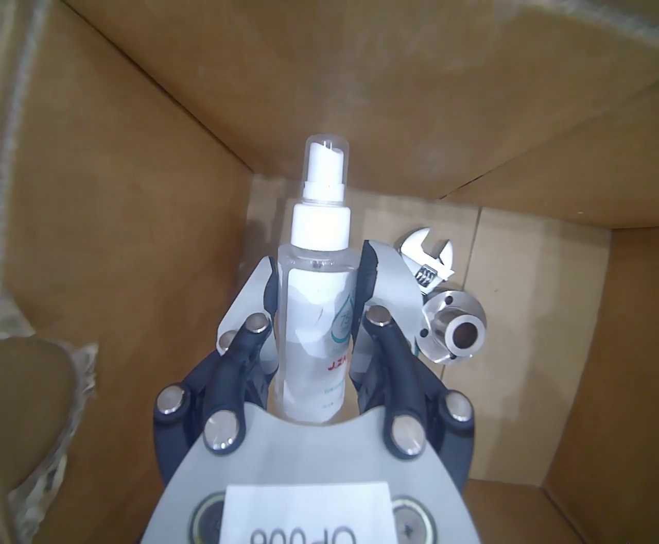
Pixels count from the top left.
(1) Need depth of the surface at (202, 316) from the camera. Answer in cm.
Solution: 16.0 cm
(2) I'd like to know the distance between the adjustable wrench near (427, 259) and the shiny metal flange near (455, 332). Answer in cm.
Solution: 5.5 cm
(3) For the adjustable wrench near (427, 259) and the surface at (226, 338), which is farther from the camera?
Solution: the adjustable wrench near (427, 259)
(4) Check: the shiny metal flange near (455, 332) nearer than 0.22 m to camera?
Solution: yep
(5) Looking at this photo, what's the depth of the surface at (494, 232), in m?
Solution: 0.185 m
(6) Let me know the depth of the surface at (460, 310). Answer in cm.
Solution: 17.3 cm
